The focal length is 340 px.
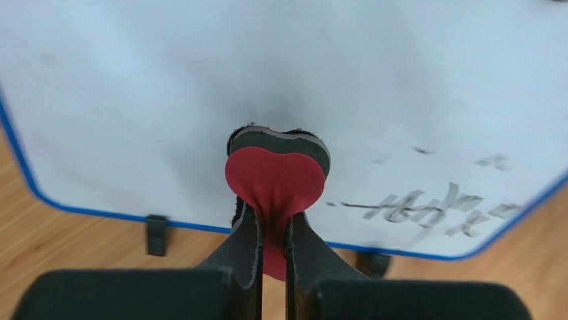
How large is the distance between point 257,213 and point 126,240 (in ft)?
0.531

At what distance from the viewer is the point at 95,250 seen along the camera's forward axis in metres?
0.236

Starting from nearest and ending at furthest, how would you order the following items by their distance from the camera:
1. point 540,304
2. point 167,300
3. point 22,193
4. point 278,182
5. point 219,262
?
1. point 167,300
2. point 219,262
3. point 278,182
4. point 22,193
5. point 540,304

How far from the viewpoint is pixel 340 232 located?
239 mm

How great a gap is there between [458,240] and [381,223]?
0.175 feet

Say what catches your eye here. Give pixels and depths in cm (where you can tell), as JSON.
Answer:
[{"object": "whiteboard", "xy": [175, 75]}, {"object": "red heart-shaped eraser", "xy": [276, 178], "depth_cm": 12.1}]

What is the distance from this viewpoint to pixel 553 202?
0.967 feet

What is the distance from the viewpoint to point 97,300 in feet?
0.111

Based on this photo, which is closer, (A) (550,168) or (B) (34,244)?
(A) (550,168)

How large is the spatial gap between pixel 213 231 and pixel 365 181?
0.371ft

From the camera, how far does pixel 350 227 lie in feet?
0.772

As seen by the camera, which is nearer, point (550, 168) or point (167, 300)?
point (167, 300)

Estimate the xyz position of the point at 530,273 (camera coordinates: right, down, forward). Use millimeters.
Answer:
(202, 93, 278)

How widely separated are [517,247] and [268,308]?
0.212m

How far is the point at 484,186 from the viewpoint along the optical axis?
0.679 ft

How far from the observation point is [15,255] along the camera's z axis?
0.228m

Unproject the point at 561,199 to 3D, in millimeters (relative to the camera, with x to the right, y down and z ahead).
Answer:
(242, 35, 296)

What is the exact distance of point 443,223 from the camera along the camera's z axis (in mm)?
227
